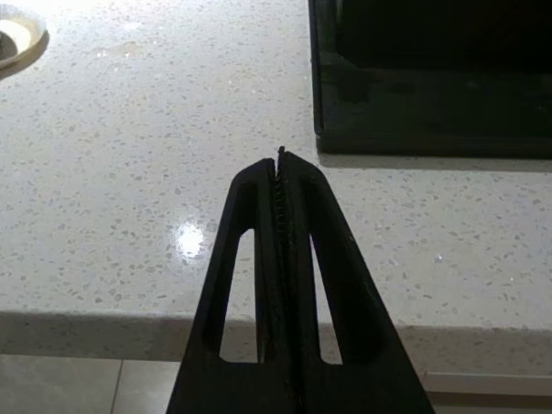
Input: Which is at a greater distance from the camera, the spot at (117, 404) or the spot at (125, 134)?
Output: Looks like the spot at (117, 404).
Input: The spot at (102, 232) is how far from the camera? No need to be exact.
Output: 295 mm.
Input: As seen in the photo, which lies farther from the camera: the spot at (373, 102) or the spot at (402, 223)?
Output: That's the spot at (373, 102).
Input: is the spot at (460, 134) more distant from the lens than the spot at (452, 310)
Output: Yes.
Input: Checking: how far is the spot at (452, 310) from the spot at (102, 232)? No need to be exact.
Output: 173 mm
